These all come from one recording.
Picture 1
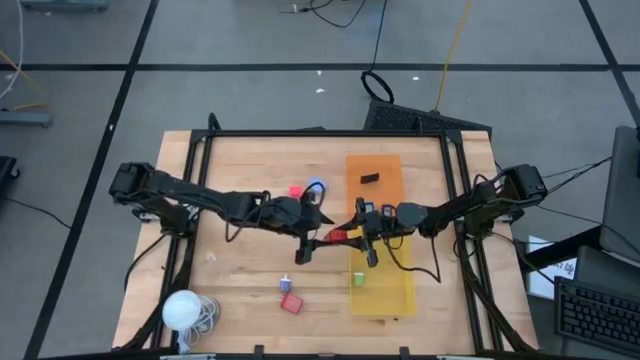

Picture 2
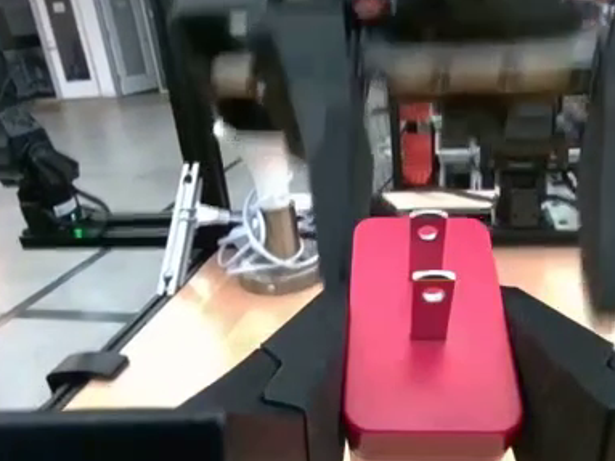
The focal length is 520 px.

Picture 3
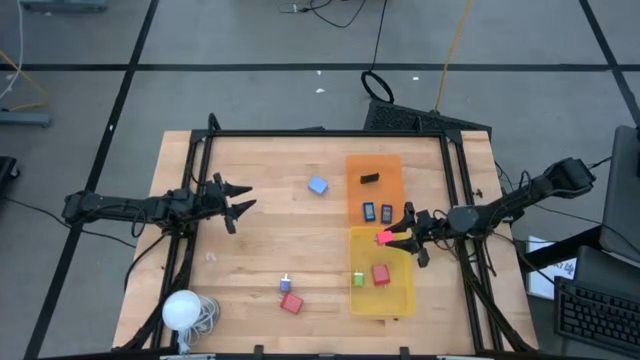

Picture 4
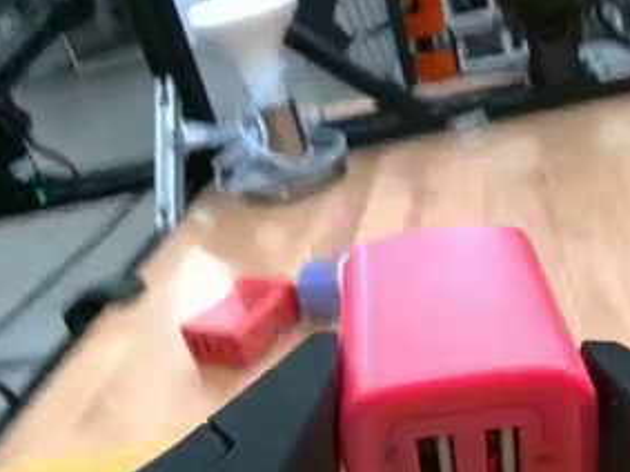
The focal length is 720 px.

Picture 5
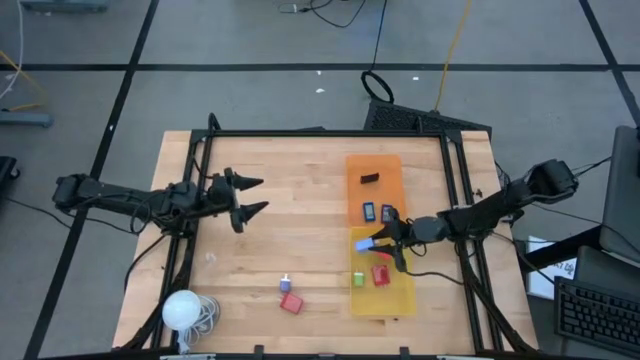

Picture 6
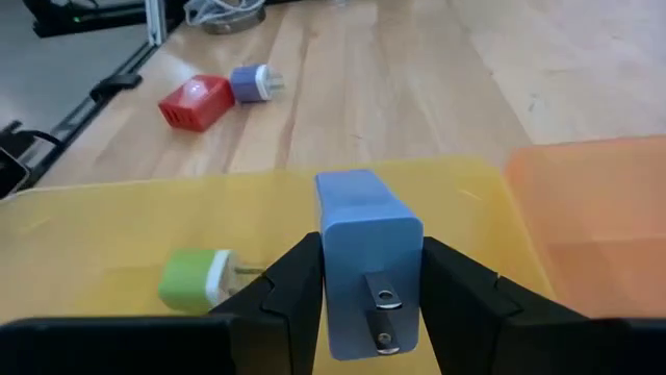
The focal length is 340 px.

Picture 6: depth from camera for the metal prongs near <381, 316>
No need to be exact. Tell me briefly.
I'd say 9 centimetres.
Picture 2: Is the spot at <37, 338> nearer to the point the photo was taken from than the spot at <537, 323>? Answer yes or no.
No
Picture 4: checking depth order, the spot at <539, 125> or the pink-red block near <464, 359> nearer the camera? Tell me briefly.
The pink-red block near <464, 359>.
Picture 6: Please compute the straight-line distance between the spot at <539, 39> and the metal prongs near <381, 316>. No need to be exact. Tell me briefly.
I'd say 39 centimetres.
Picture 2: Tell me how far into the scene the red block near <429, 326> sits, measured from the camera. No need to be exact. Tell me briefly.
I'd say 8 centimetres.
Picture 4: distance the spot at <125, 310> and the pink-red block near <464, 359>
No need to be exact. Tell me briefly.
Close to 46 centimetres.
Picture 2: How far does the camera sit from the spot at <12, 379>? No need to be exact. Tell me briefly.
It's roughly 192 centimetres from the lens.
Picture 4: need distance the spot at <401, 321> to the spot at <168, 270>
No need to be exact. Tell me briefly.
Looks like 49 centimetres.
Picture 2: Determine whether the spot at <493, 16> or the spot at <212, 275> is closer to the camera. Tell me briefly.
That would be the spot at <493, 16>.
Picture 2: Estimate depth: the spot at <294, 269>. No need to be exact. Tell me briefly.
Roughly 52 centimetres from the viewpoint.
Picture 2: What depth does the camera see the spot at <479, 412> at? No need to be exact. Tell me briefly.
The spot at <479, 412> sits about 7 centimetres away.
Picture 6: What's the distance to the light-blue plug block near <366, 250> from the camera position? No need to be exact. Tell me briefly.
That's 9 centimetres.
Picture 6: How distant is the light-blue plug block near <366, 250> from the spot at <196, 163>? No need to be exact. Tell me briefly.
Close to 23 centimetres.
